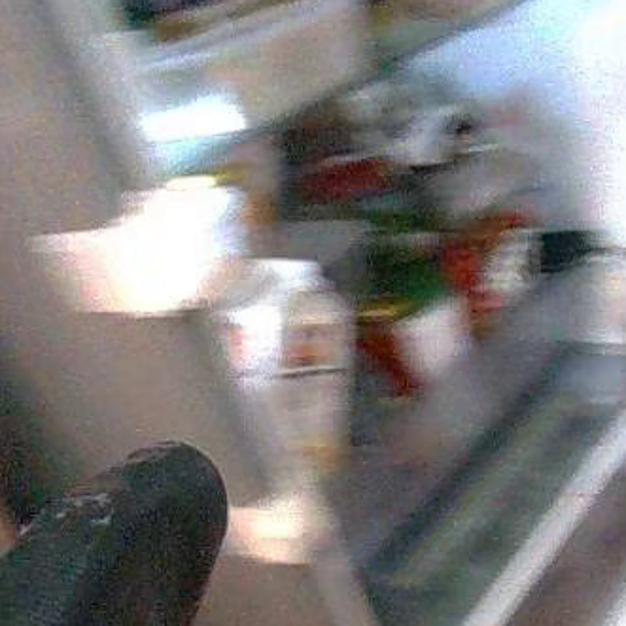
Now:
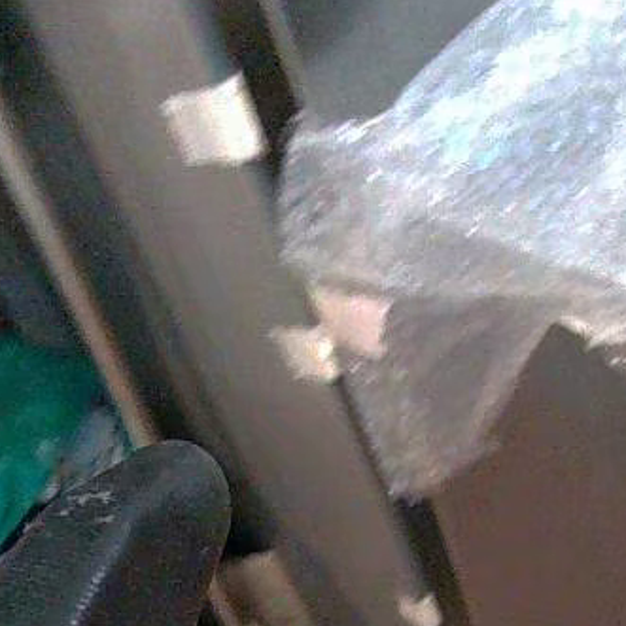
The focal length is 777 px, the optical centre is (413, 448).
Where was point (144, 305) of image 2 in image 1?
[41, 453]
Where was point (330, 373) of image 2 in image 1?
[288, 551]
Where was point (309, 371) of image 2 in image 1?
[256, 544]
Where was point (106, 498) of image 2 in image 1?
on the gripper
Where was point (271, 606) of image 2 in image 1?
out of view
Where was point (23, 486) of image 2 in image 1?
out of view
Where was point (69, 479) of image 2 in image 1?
out of view
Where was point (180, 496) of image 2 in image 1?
on the gripper
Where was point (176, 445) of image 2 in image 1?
on the gripper
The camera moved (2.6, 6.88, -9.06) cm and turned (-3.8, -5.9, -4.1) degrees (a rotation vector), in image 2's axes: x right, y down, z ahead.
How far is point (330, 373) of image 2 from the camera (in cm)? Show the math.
Match in image 1: (288, 551)
Lens distortion: small
Without the rotation = (288, 551) rotated by (3.8, 5.9, 4.1) degrees = (364, 492)
Shift in y = 492 - 373 = 119 px
Pixels from centre = 492 - 448 = 44 px
Depth = (focal length * move down - pixels from centre * move ahead) / shift = (777 * 6.88 - 44 * (-9.06)) / 119 = (5345.76 - (-398.64)) / 119 = 5744.4 / 119 = 48.3 cm
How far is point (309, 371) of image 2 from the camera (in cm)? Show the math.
Match in image 1: (256, 544)
Lens distortion: small
Without the rotation = (256, 544) rotated by (3.8, 5.9, 4.1) degrees = (334, 483)
Shift in y = 483 - 371 = 112 px
Pixels from centre = 483 - 448 = 35 px
Depth = (focal length * move down - pixels from centre * move ahead) / shift = (777 * 6.88 - 35 * (-9.06)) / 112 = (5345.76 - (-317.1)) / 112 = 5662.86 / 112 = 50.6 cm
